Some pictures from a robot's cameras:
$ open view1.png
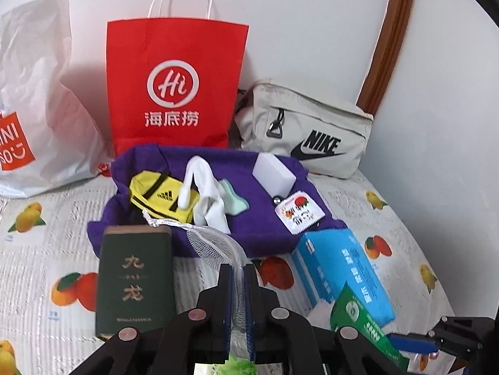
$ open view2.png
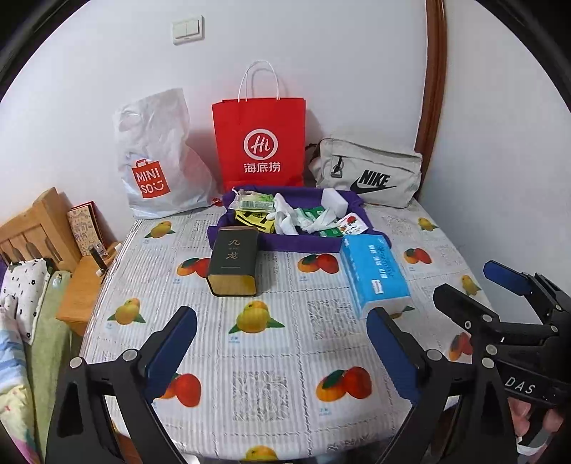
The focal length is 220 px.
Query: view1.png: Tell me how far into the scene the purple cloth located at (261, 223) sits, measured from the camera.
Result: Around 34.9 cm.
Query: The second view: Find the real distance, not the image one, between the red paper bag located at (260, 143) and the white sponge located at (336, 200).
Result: Around 23.5 cm.
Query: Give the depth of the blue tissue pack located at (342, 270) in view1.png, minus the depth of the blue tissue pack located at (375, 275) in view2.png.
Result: -9.4 cm.
